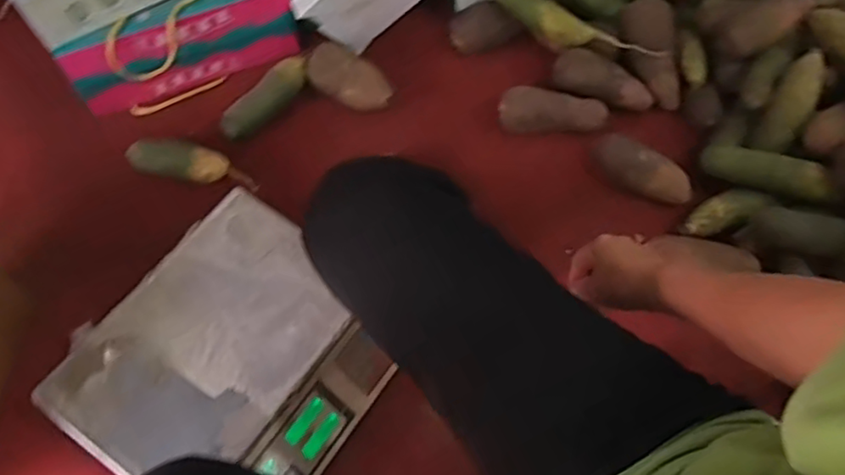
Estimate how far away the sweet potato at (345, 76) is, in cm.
97.6
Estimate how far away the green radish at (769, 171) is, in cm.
89.2
